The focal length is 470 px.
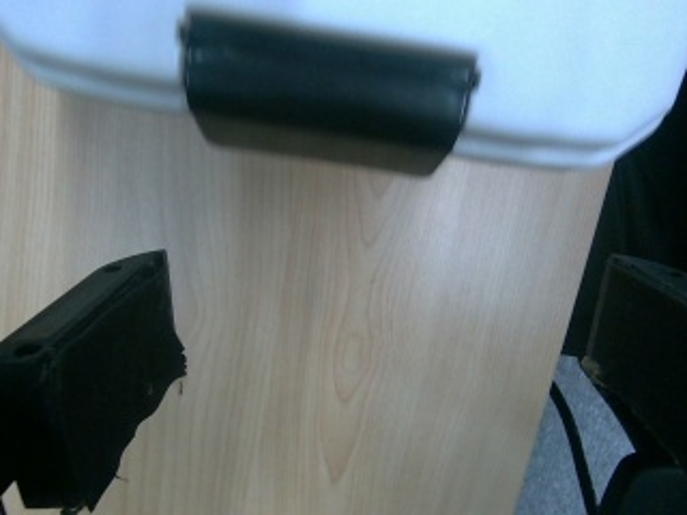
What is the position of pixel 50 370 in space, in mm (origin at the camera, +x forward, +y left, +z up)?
(59, 37, -14)

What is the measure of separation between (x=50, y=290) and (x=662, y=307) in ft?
0.979

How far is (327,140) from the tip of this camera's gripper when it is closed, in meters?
0.040

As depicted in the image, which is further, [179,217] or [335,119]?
[179,217]

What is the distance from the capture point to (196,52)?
0.103 metres

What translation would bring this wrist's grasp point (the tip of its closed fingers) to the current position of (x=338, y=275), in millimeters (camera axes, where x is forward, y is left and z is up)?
(157, 12, -3)

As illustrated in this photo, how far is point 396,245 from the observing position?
0.875 ft

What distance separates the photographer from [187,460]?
0.973 feet

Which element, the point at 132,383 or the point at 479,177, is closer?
the point at 132,383

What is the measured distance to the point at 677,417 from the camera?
0.075 m

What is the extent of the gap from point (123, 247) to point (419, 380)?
192 millimetres

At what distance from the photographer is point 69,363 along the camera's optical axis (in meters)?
0.062

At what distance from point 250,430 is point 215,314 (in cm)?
7.9

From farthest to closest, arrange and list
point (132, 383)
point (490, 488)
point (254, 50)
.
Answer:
point (490, 488), point (254, 50), point (132, 383)

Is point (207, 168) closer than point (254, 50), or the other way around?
point (254, 50)

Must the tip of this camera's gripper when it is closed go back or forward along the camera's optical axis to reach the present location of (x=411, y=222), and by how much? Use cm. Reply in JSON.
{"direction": "forward", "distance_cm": 15.0}

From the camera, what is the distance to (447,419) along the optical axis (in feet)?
0.955

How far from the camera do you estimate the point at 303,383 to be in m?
0.285

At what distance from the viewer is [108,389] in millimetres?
71

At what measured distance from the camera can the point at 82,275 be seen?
27.0 cm

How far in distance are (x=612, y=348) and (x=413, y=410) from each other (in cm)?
21.5

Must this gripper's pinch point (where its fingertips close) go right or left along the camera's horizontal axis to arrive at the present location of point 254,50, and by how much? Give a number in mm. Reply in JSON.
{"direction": "left", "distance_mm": 28}

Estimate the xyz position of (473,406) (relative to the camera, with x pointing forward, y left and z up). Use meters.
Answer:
(0.289, -0.080, -0.093)

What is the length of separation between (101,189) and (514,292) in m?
0.243

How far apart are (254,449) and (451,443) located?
125 millimetres

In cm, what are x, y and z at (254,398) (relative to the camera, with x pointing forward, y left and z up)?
(28.7, 5.5, -8.7)

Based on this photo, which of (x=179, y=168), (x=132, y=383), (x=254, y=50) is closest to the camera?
(x=132, y=383)
